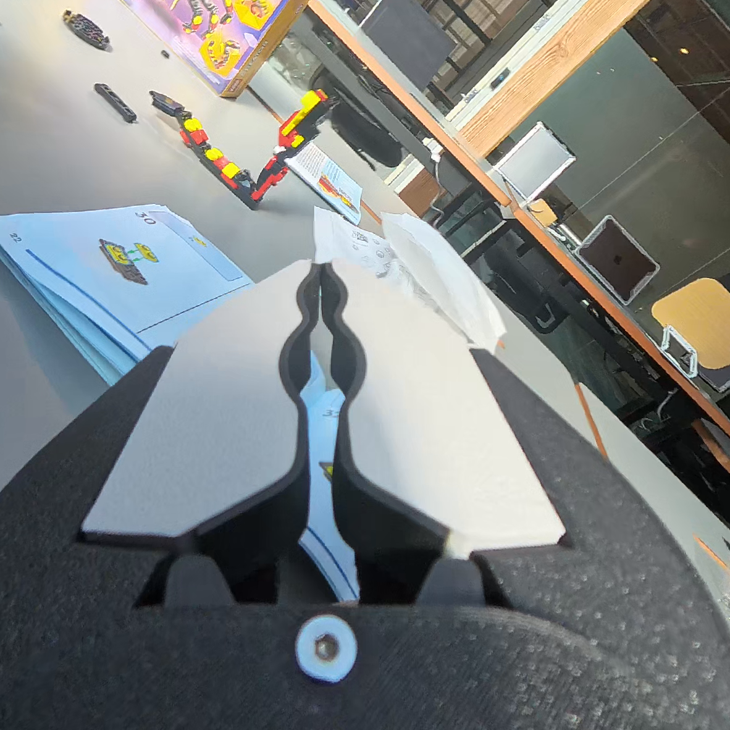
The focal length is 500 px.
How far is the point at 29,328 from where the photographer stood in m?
0.16

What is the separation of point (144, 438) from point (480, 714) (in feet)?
0.18

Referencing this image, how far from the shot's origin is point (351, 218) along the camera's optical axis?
456 mm

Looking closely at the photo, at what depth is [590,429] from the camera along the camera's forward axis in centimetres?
62.2

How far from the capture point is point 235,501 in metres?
0.07

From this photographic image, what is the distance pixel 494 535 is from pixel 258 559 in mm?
33

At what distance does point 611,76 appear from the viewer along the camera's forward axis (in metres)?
3.34

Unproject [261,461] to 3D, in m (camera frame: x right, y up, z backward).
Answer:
(-0.015, -0.014, -0.074)

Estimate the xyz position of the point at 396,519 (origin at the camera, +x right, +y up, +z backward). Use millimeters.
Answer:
(4, -20, -70)

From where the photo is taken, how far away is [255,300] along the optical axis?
10.5 cm

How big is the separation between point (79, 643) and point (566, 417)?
23.21 inches

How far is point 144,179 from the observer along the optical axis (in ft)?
0.84

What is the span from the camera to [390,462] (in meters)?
0.08

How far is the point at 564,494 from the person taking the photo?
0.07m

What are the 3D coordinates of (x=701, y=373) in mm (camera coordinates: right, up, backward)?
(1691, -22, -2707)

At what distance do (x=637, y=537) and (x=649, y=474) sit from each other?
70.9cm
